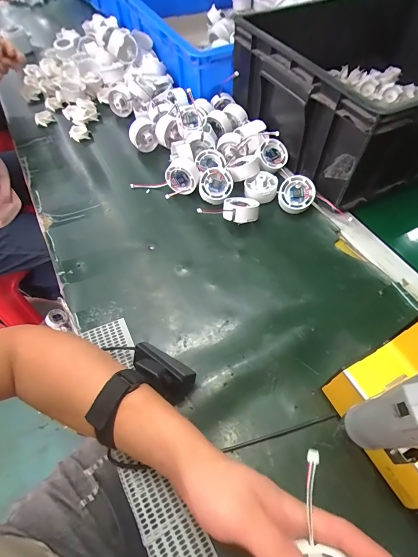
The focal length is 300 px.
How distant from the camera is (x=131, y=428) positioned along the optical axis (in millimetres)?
262

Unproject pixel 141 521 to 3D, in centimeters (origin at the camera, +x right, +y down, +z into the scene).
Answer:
(-6.3, 22.6, 28.2)

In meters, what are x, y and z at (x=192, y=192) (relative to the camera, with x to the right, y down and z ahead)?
(-0.028, -0.147, 0.522)

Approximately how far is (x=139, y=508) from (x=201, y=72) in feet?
2.17

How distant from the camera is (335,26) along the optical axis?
58.3 centimetres

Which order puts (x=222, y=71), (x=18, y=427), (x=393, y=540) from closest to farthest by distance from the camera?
(x=393, y=540), (x=222, y=71), (x=18, y=427)

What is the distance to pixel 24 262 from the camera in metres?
0.77

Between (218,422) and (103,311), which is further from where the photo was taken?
(103,311)

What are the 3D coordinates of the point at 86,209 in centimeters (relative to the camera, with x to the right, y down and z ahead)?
(-20.8, -11.7, 51.5)

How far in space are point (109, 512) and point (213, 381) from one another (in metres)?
0.28

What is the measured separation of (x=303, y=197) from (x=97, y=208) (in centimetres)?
33.9

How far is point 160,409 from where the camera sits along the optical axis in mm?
270

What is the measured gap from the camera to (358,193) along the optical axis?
1.588 feet

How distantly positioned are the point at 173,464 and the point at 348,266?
0.34 metres

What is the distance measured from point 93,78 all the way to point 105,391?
745 mm

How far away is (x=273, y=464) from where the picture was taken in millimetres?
306

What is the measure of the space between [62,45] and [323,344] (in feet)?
3.16

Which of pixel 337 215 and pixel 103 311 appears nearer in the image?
pixel 103 311

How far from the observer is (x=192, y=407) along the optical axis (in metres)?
0.33

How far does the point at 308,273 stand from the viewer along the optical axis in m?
0.43

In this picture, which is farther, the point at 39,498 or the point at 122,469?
the point at 39,498

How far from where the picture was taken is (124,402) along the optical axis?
0.891ft

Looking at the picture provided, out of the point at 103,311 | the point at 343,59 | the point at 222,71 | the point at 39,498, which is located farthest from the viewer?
the point at 343,59
